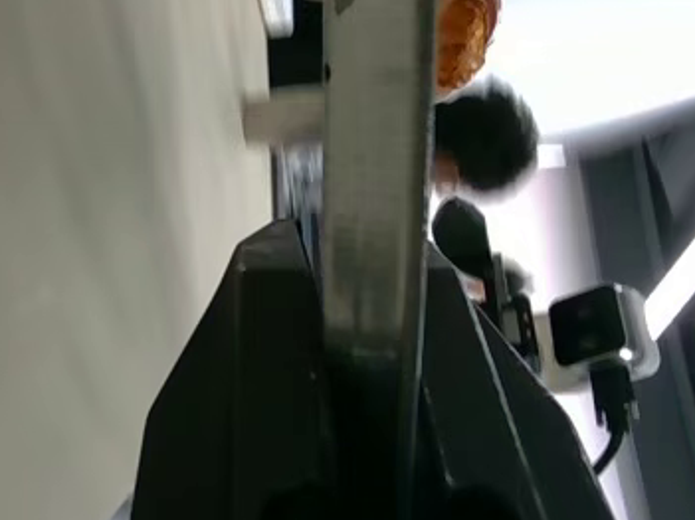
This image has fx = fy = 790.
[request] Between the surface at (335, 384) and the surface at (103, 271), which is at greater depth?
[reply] surface at (103, 271)
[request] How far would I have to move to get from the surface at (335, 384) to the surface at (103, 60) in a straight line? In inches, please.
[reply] 7.3
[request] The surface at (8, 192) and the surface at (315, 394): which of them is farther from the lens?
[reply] surface at (8, 192)
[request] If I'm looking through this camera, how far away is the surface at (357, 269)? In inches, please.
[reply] 2.4
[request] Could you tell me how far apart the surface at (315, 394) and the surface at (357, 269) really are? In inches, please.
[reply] 0.4
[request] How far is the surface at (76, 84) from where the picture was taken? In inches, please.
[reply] 7.9
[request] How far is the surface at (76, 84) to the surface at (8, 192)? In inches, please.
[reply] 1.8
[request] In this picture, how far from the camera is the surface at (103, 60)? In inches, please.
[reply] 8.7
